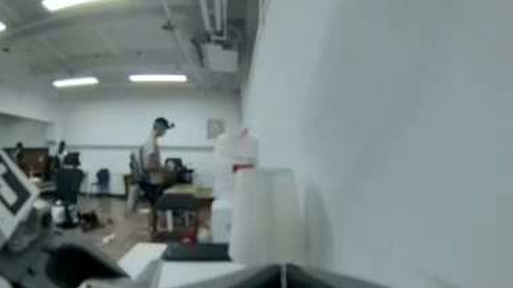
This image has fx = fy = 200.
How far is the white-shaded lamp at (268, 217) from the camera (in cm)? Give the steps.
Real span ≈ 13.0 cm
Edges: (233, 217), (303, 217)
Span in the image = 303 − 233 = 70 px
Depth = focal length × real span / span in the image = 200 × 13.0 / 70 = 37.1 cm
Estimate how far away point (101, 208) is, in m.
3.63
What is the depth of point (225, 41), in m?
2.68
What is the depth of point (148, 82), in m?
4.60
